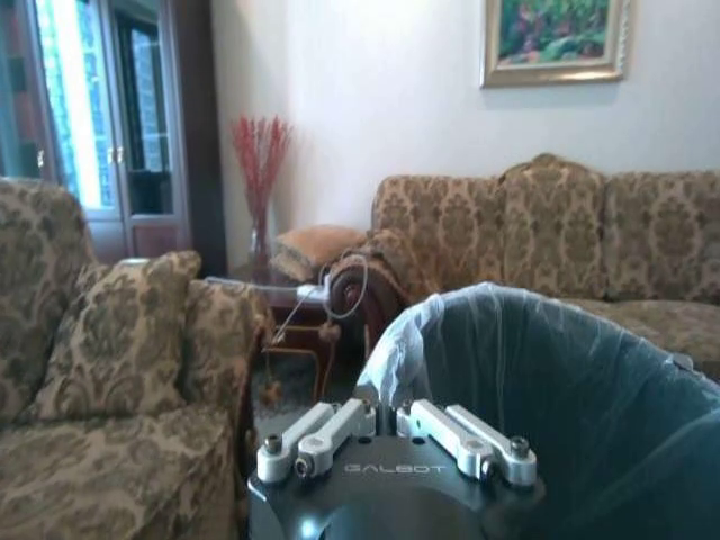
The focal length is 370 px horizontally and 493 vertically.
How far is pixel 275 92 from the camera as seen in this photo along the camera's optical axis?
100.91 inches

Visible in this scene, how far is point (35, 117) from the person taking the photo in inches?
95.34

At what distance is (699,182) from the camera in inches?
75.92

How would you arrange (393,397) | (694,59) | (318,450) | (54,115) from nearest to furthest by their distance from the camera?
(318,450) → (393,397) → (694,59) → (54,115)

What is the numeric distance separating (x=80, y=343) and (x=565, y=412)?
131.8cm

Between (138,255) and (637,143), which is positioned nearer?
(637,143)

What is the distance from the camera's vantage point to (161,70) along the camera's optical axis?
2.244m

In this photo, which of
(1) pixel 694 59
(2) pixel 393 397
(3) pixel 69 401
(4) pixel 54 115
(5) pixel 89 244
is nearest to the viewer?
(2) pixel 393 397

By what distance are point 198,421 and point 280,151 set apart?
5.877 ft

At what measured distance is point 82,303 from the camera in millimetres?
1159

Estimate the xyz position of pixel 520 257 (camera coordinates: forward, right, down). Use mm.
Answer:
(2085, 896, -61)

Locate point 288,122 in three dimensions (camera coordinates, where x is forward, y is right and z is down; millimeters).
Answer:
(2571, -533, -789)

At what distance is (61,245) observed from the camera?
1.248 metres

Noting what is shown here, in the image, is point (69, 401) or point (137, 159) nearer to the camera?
point (69, 401)

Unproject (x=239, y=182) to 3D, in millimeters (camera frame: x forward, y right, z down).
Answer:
(2690, -923, -490)

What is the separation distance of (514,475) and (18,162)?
3.575 m

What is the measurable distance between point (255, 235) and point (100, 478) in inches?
68.46

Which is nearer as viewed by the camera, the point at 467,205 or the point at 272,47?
the point at 467,205

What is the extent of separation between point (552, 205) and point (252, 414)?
179.5 centimetres

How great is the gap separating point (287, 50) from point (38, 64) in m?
1.600

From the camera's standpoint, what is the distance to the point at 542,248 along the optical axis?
6.760ft

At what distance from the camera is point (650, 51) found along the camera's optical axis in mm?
2145

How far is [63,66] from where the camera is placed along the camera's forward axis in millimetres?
2392
